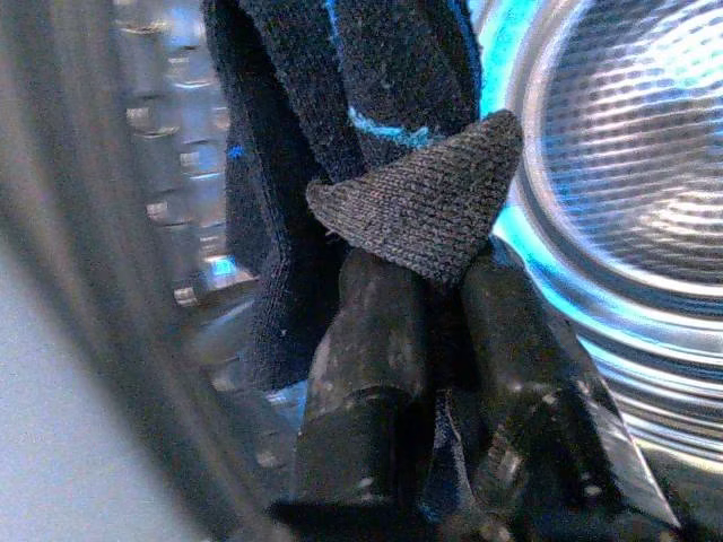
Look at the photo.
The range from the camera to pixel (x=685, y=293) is 44.9 centimeters.
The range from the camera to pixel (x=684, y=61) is 41.6 centimeters.
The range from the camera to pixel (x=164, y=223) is 24.8 centimeters.
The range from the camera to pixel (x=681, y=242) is 44.7 centimeters.
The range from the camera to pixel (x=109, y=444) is 19.7 centimeters.
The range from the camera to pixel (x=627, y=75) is 44.4 centimeters.
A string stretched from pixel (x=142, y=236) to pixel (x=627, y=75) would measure 46.0 centimeters.
